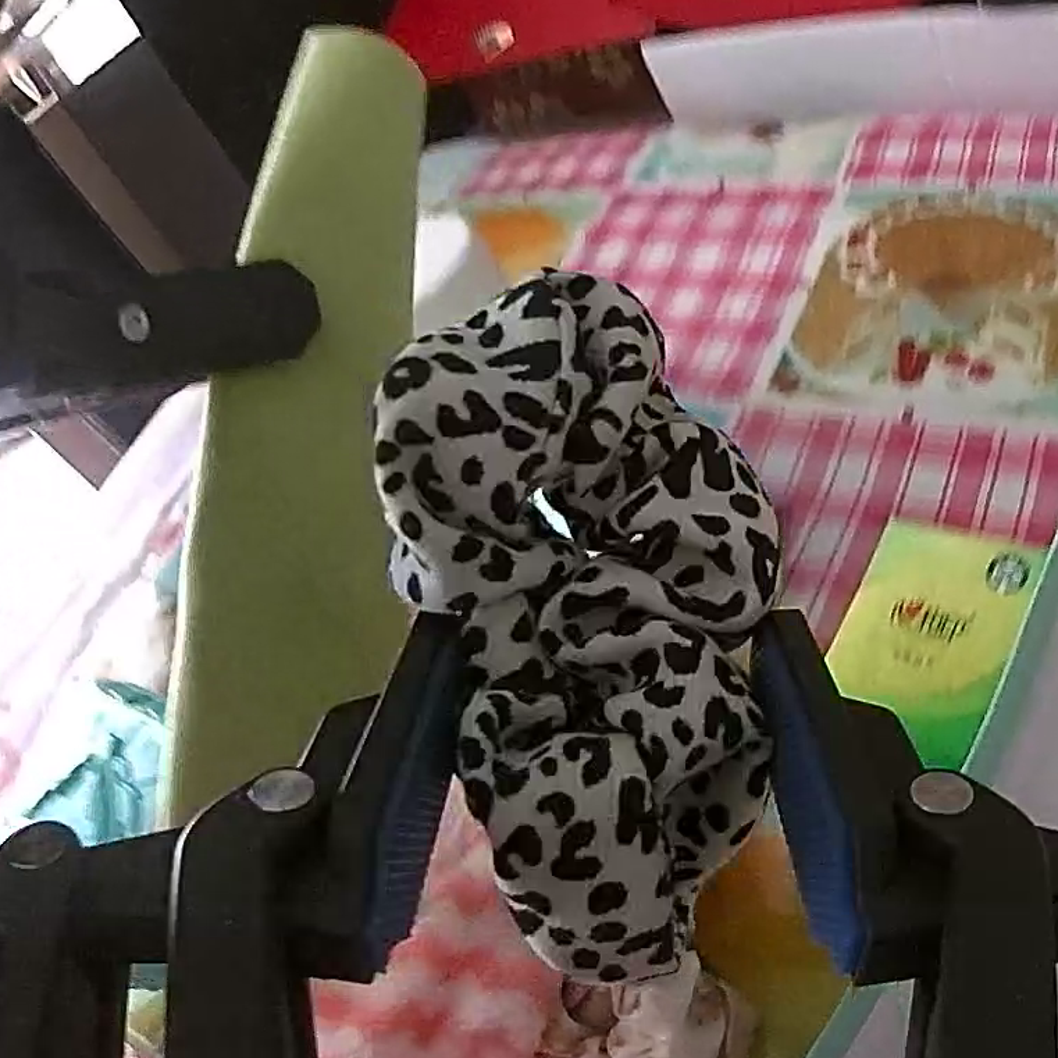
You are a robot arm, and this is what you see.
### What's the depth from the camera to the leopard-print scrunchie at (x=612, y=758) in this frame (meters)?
About 0.096 meters.

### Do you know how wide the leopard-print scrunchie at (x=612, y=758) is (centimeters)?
4.3 centimeters or so.

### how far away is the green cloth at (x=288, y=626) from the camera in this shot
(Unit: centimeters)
Close to 13.2 centimeters.

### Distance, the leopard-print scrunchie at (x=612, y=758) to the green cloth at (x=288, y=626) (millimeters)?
They're about 65 millimeters apart.

